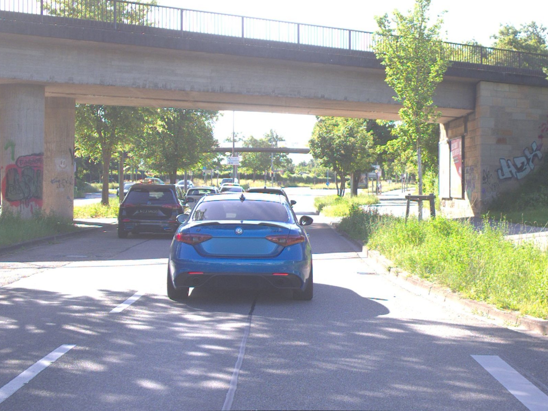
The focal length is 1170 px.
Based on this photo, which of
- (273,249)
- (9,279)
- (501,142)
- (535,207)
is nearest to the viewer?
(273,249)

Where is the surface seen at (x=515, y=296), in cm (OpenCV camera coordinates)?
(294, 109, 1426)

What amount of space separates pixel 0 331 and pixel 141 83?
25661 mm

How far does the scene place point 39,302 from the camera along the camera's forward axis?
1466 cm

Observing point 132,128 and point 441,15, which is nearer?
point 441,15

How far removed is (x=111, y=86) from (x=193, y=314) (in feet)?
79.6

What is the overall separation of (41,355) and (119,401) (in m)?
2.15

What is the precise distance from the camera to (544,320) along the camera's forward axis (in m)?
12.7

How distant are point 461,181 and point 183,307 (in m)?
41.9

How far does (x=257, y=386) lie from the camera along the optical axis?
892 centimetres

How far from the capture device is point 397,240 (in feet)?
77.8

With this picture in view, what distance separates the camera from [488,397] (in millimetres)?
8708

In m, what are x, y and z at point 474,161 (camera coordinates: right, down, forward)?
(8.74, -1.89, 51.01)

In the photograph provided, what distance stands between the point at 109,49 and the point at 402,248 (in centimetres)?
1660

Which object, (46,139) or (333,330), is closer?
(333,330)

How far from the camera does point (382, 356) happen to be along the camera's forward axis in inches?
420

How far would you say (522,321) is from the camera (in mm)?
13063

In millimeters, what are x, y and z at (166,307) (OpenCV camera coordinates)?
(-1319, 1246, 14458)

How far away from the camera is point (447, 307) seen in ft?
50.7

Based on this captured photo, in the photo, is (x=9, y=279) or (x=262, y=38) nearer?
(x=9, y=279)

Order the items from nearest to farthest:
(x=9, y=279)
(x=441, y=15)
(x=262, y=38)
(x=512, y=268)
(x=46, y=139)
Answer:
1. (x=512, y=268)
2. (x=9, y=279)
3. (x=441, y=15)
4. (x=46, y=139)
5. (x=262, y=38)

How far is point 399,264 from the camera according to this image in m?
21.8

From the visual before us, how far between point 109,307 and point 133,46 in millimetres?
22513
